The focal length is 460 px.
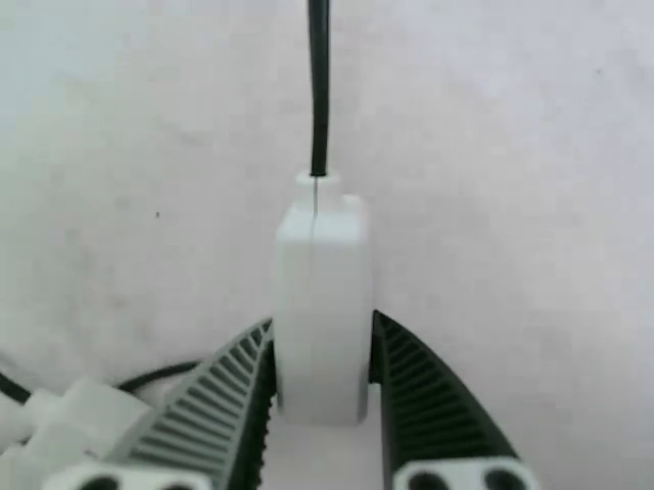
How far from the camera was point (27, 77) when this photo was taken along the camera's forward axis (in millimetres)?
130

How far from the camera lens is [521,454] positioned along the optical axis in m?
0.15

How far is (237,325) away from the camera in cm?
14.5

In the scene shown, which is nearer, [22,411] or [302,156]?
[302,156]

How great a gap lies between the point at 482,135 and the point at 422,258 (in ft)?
0.12

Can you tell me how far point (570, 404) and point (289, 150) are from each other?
116 mm

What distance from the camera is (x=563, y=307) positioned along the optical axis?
136mm

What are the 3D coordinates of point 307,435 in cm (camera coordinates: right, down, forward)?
(-0.7, 6.3, 15.5)

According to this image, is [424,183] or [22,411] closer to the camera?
[424,183]

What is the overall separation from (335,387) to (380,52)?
0.09 metres

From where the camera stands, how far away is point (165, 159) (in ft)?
0.44

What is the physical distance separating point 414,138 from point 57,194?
0.11 m

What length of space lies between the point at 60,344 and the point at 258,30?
11.7 cm

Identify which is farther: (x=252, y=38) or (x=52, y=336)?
(x=52, y=336)

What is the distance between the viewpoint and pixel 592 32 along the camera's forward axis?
4.54 inches

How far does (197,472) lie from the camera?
0.08m

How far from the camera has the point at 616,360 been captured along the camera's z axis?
0.456ft

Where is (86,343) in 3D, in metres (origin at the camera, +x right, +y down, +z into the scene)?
(-0.079, 0.032, 0.152)

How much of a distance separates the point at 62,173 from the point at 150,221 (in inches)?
1.13

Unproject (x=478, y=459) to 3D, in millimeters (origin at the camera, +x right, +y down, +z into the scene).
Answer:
(25, 36, 77)

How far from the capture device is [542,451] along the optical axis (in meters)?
0.15
